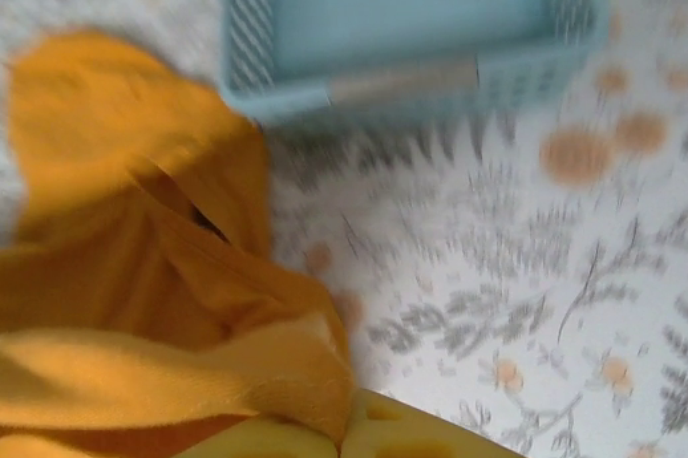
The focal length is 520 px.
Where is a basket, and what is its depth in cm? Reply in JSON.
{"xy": [381, 11], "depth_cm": 38.0}
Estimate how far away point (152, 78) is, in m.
0.40
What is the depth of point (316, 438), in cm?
7.3
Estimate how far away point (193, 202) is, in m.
0.35
